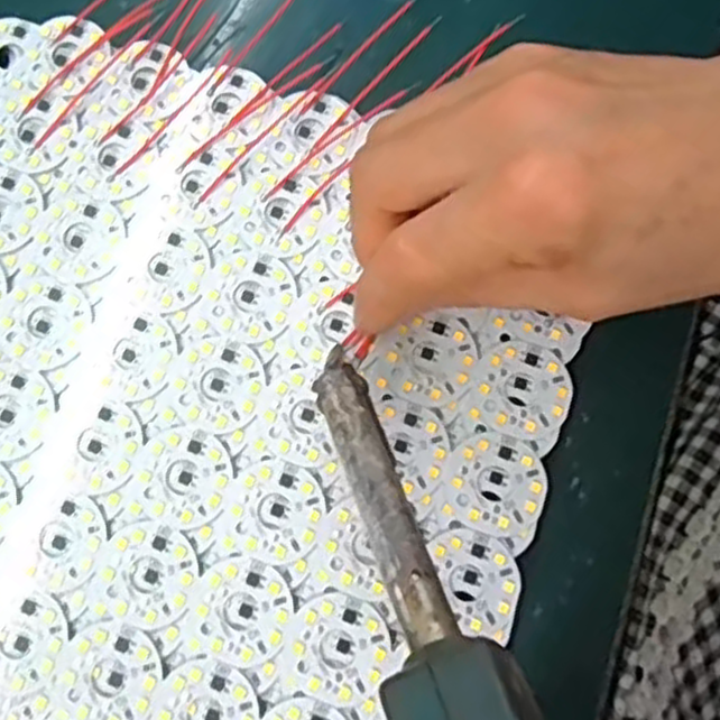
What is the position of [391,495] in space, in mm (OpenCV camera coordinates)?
(7, 33, 218)

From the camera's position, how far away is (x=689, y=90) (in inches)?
8.14

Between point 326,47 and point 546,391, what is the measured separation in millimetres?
149

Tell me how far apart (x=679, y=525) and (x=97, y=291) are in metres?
0.24

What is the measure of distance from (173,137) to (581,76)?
14.1 centimetres

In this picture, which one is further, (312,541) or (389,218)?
(312,541)

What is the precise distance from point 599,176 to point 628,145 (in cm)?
1.1

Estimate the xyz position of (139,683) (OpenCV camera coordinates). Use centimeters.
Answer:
(-6.7, 9.6, 25.7)

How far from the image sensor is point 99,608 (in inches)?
10.22

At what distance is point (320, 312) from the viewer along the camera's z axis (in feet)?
0.91

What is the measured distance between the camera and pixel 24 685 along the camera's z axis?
254 millimetres

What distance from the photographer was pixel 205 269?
276mm

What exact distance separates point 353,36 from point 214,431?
0.16m

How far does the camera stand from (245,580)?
10.38 inches

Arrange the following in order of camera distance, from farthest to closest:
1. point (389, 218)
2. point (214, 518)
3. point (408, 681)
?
1. point (214, 518)
2. point (389, 218)
3. point (408, 681)

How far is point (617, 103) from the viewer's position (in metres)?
0.20

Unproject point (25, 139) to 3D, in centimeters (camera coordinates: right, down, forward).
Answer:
(-11.8, -7.7, 27.6)

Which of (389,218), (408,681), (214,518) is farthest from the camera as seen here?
(214,518)

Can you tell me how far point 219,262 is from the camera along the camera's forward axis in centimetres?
27.6

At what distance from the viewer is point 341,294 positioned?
0.909 feet

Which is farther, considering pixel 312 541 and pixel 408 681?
pixel 312 541

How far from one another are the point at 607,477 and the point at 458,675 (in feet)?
0.43
